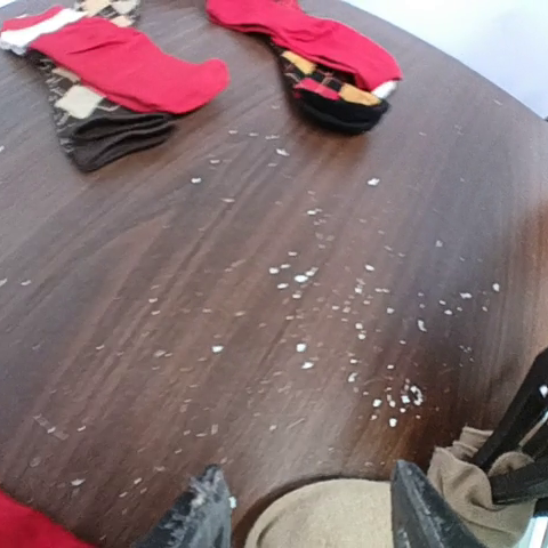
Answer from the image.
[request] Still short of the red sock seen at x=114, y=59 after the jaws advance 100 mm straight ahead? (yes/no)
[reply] Yes
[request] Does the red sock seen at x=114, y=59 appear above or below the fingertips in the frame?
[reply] Above
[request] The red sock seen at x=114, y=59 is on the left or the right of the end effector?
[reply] Left
